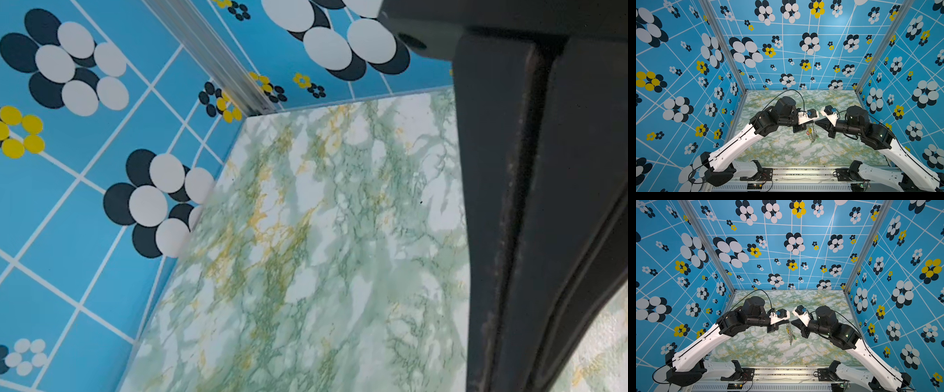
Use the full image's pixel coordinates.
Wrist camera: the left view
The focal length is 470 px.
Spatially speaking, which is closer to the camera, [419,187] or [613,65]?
[613,65]

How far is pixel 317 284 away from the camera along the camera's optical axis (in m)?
0.624

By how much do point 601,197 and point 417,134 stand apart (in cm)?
62.9

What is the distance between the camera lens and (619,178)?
2.61 inches

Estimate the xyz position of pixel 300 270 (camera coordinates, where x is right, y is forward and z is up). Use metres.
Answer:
(-0.011, 0.652, -0.091)

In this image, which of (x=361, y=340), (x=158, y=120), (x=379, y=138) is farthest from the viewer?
(x=158, y=120)

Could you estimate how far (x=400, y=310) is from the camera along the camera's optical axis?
537 mm

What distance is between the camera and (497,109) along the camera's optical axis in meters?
0.084

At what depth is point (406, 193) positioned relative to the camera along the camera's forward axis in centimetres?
63.0

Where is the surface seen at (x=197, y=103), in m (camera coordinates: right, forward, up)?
(-0.168, 0.879, 0.139)

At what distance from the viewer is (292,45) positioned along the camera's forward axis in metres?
0.834

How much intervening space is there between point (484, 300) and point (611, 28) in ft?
0.176

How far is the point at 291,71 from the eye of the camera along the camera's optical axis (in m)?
0.878

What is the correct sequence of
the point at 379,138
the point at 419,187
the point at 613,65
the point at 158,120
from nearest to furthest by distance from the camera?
the point at 613,65 < the point at 419,187 < the point at 379,138 < the point at 158,120

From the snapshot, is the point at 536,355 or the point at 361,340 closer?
the point at 536,355

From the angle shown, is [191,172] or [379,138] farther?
[191,172]

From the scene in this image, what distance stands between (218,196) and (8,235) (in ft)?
0.805

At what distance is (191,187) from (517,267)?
0.803m

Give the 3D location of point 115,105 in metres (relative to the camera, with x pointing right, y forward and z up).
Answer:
(-0.245, 0.772, 0.112)

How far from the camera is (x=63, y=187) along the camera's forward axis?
0.713 metres

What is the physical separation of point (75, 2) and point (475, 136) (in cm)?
74.9

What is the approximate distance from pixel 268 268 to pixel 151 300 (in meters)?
0.198

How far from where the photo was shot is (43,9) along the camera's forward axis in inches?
27.99
